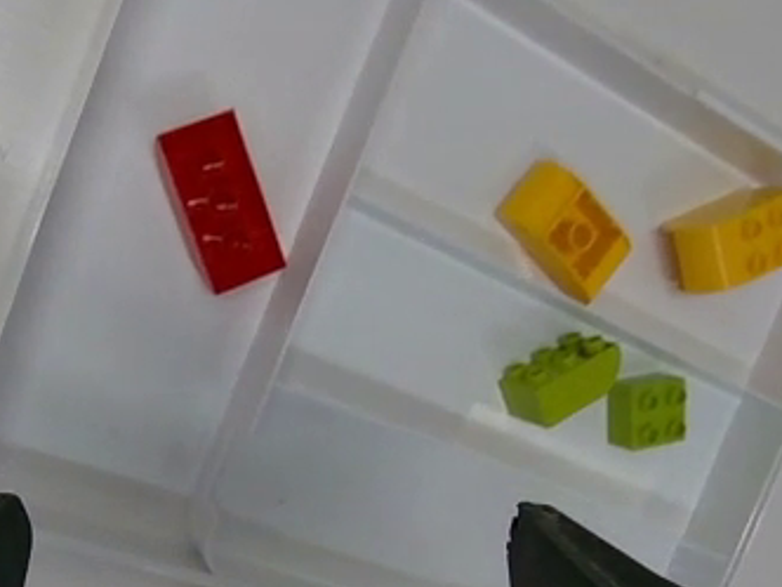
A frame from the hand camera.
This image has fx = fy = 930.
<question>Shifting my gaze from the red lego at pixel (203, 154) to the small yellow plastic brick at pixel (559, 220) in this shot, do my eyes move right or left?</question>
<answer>Right.</answer>
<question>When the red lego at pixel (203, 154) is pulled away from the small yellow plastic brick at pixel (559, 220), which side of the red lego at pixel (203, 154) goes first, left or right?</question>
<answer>Left.</answer>
